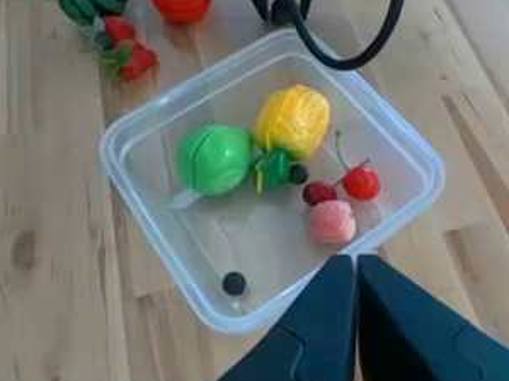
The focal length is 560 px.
Given the location of the dark berry at (234, 284), what camera-frame translation (left/right, up/down, forward/back) would bring the pink ball at (332, 215) to it? [centimetres] A rough figure will do. Left 6 centimetres, down 5 centimetres and back 1 centimetre
What displacement of the yellow fruit at (293, 116), in camera-frame left/right, up/down and forward/back, would make it coincide with the dark berry at (234, 284)? [centimetres] A rough figure will do. Left 4 centimetres, down 11 centimetres and back 3 centimetres
With the gripper camera view in mind, would the yellow fruit at (293, 116) be narrower than 2.4 centimetres? No
